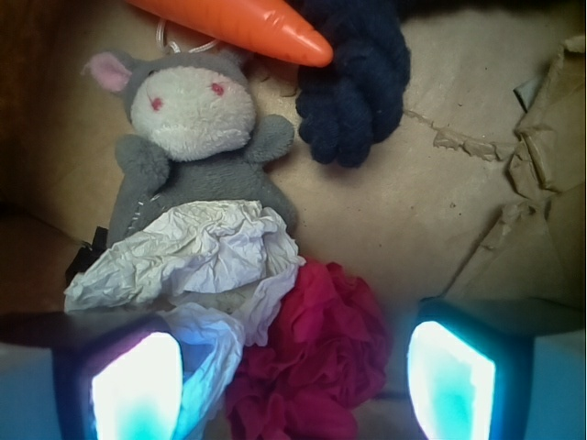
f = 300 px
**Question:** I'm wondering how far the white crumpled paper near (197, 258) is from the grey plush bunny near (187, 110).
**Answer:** Estimated: 3.6 cm.

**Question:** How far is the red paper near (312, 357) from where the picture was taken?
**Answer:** 8.3 cm or so.

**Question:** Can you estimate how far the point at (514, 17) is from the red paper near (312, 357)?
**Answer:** Best guess: 12.6 cm.

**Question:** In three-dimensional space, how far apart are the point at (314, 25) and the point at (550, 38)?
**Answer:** About 8.2 cm.

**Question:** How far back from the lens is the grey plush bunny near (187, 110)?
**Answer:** Somewhere near 7.3 cm.

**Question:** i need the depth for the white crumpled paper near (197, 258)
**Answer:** Roughly 7.2 cm from the viewpoint.

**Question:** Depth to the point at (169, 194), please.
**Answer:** About 8.0 cm.

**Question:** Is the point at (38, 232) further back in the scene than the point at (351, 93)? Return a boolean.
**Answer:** True

